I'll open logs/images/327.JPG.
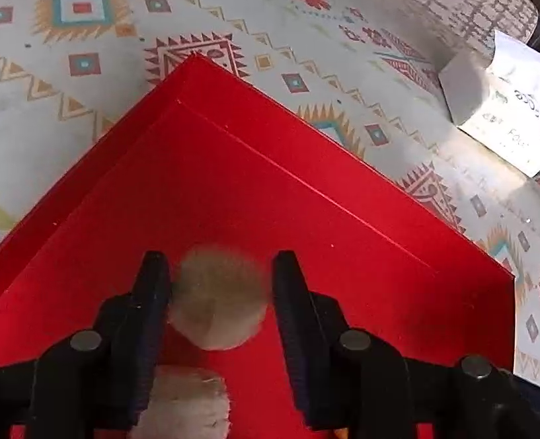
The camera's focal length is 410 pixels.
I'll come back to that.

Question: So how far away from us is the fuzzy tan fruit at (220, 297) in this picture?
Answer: 11.0 centimeters

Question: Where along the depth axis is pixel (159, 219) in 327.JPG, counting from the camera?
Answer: 16.9 centimeters

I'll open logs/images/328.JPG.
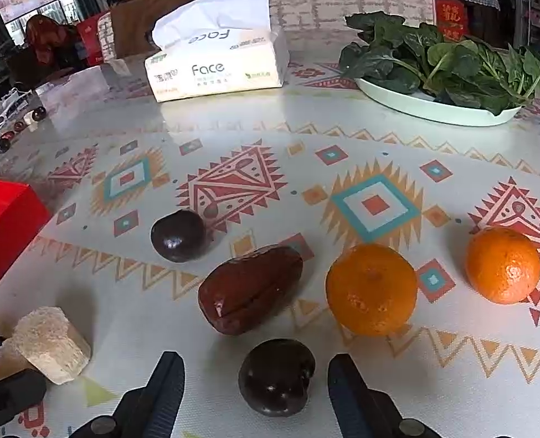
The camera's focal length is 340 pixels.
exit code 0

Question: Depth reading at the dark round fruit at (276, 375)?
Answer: 10.3 centimeters

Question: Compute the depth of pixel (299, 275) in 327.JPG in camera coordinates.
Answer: 10.8 centimeters

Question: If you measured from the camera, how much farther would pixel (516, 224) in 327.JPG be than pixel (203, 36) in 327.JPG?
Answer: 7.8 centimeters

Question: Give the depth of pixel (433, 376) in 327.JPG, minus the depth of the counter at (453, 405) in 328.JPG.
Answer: -2.2 centimeters

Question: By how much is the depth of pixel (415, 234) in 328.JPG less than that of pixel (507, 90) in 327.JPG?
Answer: 16.4 centimeters

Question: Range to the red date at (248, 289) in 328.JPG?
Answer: 12.3 centimeters

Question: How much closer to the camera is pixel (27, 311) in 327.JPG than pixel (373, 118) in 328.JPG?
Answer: 13.3 centimeters

